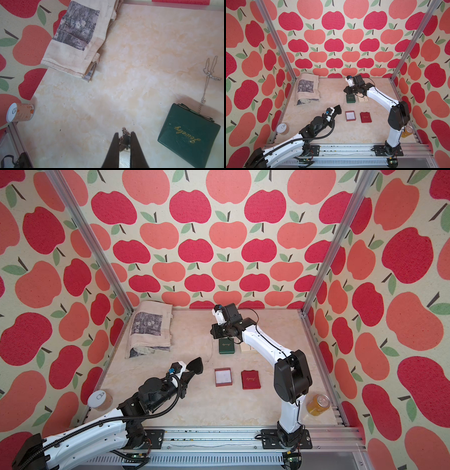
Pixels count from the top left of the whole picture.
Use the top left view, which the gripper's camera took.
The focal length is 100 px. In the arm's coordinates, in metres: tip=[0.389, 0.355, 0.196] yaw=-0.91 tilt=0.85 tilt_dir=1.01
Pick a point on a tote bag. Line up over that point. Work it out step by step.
Tote bag: at (80, 37)
Where the gripper would land: (149, 126)
Gap right in the picture ≈ -0.228 m
Gap up in the picture ≈ 0.291 m
Picture right, in the arm's axes = (cos(yaw), sin(yaw)) = (cos(-0.91), sin(-0.91)) = (0.614, -0.790)
Picture up, in the arm's axes = (-sin(yaw), cos(yaw)) = (0.790, 0.614)
Move = gap right × picture right + gap up × picture up = -0.228 × (0.614, -0.790) + 0.291 × (0.790, 0.614) = (0.090, 0.359) m
Target = tip + move = (0.389, 0.355) + (0.090, 0.359) = (0.479, 0.714) m
Length of the move = √(0.090² + 0.359²) = 0.370 m
Lined up before the move (within 0.02 m)? 0.370 ≥ 0.02, so no
